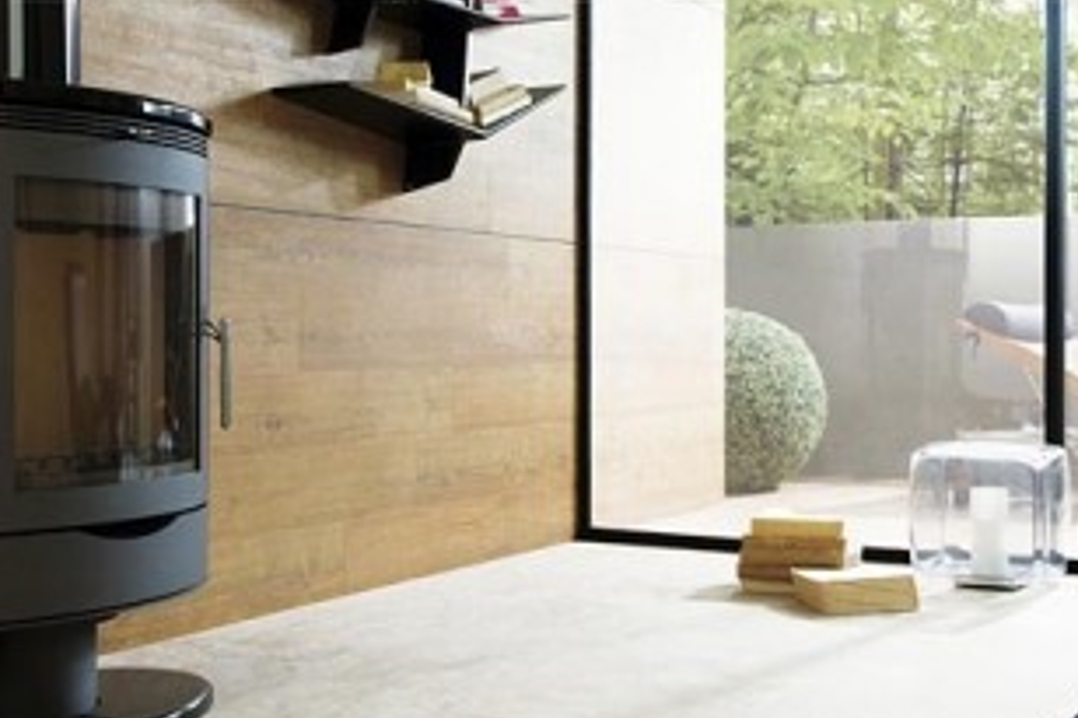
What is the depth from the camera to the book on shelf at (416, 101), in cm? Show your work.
Edges: (367, 84), (474, 120)
Real size across the view ≈ 27.3 cm
Size in the image = √((474 − 367)² + (120 − 84)²) = 113 px
Focal length ≈ 1520 px
Depth = focal length × real size / size in the image = 1520 × 27.3 / 113 = 367.2 cm
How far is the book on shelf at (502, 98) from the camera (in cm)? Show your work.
Edges: (470, 115), (527, 86)
Real size across the view ≈ 17.4 cm
Size in the image = √((527 − 470)² + (115 − 86)²) = 64 px
Depth = focal length × real size / size in the image = 1520 × 17.4 / 64 = 413.2 cm
